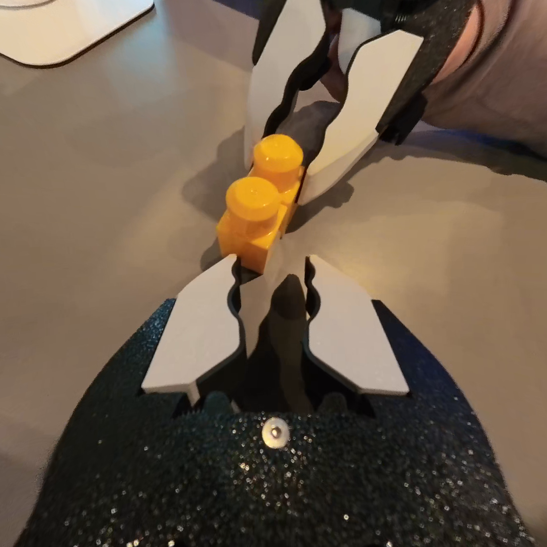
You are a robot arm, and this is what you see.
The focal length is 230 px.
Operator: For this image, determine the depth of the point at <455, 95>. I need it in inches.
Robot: The depth is 7 in.
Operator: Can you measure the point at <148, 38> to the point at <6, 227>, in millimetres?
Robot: I'd say 233 mm.
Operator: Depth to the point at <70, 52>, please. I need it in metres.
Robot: I'd say 0.21 m.
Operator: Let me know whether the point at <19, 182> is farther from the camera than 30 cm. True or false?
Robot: false
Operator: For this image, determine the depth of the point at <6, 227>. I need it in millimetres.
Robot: Depth: 151 mm.
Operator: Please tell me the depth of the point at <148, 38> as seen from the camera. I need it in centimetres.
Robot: Close to 24 cm.
